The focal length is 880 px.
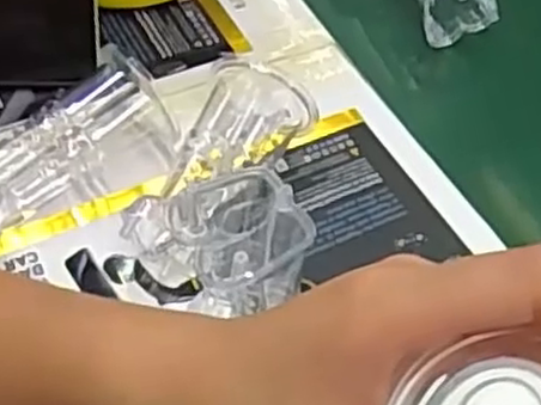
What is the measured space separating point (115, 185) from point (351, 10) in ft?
0.86

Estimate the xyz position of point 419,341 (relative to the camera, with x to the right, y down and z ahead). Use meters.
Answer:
(0.033, 0.031, 0.197)

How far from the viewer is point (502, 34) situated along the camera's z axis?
65.5cm

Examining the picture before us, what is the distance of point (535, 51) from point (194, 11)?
10.05 inches

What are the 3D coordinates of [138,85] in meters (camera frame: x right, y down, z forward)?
(-0.079, -0.070, 0.526)

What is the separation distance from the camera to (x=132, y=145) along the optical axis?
1.748 ft

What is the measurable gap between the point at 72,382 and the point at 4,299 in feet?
0.22

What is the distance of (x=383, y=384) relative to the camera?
0.20 metres

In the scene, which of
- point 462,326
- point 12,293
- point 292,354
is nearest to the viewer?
point 462,326

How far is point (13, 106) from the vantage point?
0.56m

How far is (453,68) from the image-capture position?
25.54 inches

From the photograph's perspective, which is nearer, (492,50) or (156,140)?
(156,140)

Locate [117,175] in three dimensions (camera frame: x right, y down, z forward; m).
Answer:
(-0.093, -0.017, 0.537)

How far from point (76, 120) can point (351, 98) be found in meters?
0.19

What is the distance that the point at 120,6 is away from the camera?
0.62 metres

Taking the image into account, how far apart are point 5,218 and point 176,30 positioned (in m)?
0.20

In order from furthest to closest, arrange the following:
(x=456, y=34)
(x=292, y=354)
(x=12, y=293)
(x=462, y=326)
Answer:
(x=456, y=34) > (x=12, y=293) > (x=292, y=354) > (x=462, y=326)

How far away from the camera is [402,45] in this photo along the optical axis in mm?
652

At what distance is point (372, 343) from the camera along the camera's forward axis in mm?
201

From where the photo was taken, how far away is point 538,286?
0.18 m

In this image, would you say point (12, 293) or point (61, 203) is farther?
point (61, 203)

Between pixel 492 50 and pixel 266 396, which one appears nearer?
pixel 266 396

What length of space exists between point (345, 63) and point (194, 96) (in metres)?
0.11
